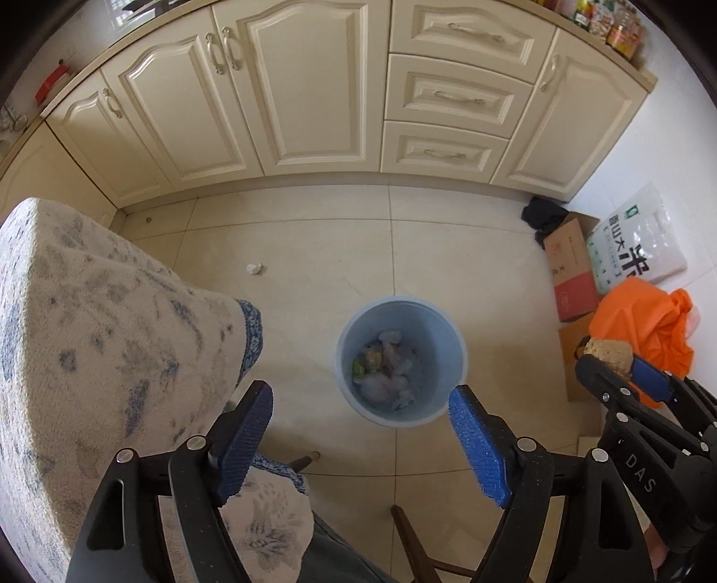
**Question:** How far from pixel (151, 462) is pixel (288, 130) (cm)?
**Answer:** Best guess: 82.0cm.

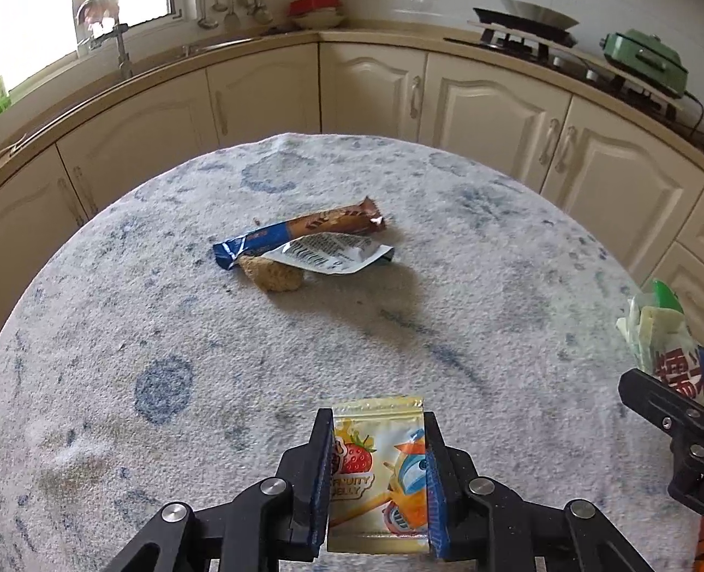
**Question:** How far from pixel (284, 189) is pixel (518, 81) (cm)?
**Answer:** Best guess: 71.5cm.

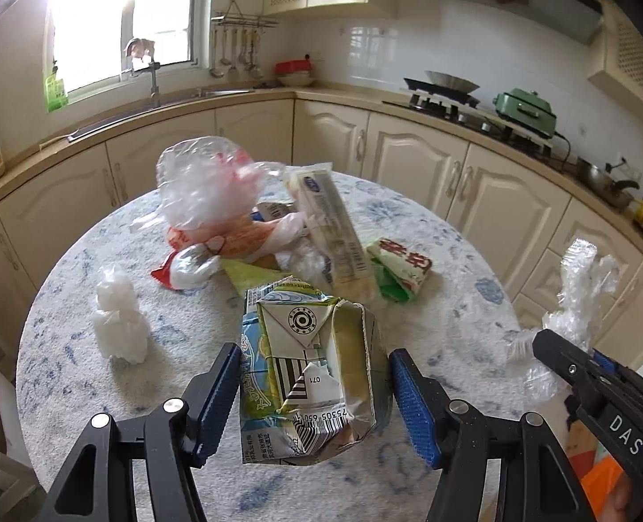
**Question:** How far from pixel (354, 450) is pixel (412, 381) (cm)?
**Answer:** Best guess: 8.8cm.

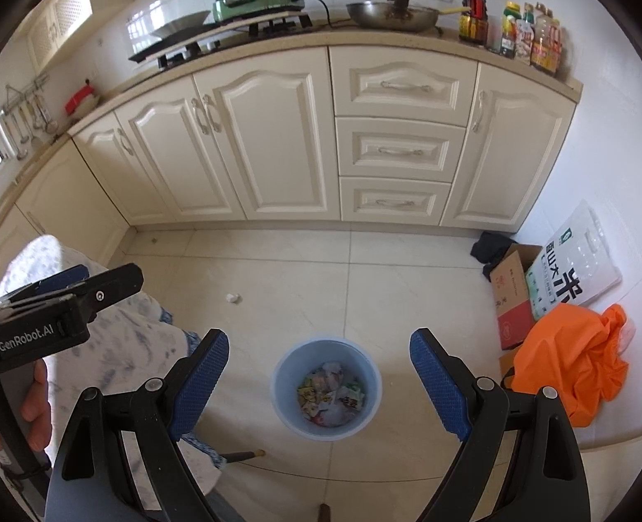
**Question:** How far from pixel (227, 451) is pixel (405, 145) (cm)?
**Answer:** Best guess: 104.6cm.

